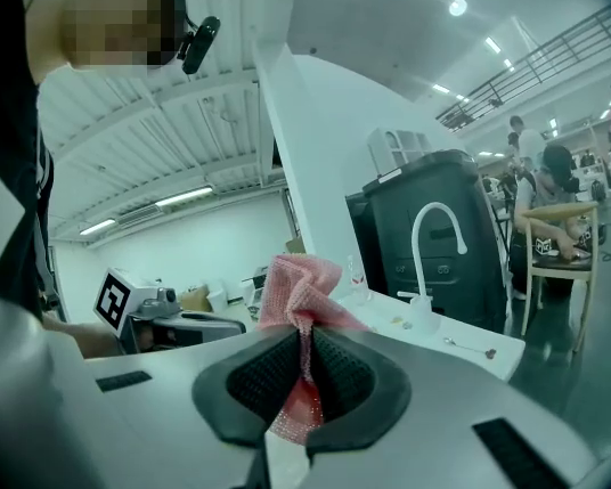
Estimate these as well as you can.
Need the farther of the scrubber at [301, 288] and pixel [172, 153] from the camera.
Pixel [172, 153].
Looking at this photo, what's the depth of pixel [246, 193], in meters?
Approx. 3.564 m.
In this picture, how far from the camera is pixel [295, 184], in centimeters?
Approx. 86.6 cm.
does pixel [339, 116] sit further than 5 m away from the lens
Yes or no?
No.
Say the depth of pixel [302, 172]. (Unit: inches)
Approx. 34.0 in.
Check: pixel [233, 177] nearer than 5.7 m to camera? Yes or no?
Yes.
